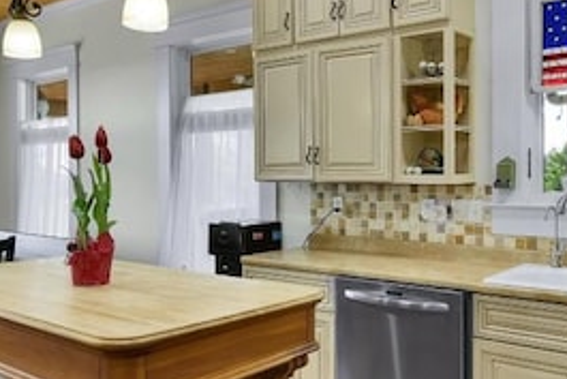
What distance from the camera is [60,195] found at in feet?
18.3

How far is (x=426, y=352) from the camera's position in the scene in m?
2.68

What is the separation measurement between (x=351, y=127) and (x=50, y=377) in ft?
6.78

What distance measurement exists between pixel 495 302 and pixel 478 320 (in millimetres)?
104

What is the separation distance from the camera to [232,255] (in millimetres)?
3567

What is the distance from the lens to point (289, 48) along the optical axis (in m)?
3.50

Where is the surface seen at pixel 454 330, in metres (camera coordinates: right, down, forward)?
(0.70, 0.57, 2.60)

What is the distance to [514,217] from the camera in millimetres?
3081

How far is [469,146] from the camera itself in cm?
317

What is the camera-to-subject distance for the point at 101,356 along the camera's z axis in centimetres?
148

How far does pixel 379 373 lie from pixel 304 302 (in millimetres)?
1104

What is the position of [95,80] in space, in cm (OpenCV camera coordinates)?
(-158, -91, 522)

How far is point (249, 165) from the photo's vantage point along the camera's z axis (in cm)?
418

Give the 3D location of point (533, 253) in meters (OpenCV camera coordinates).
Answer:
(1.18, 0.30, 3.02)

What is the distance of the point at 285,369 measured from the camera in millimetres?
1895

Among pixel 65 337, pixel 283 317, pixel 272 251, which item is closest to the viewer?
pixel 65 337

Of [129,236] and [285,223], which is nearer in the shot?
[285,223]

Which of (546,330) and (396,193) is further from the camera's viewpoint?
(396,193)

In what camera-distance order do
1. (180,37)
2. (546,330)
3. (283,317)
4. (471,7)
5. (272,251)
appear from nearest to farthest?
(283,317) → (546,330) → (471,7) → (272,251) → (180,37)

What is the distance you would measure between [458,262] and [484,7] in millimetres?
1268

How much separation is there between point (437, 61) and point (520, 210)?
0.85 m

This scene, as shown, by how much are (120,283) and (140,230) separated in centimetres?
283

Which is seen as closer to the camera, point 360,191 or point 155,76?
point 360,191
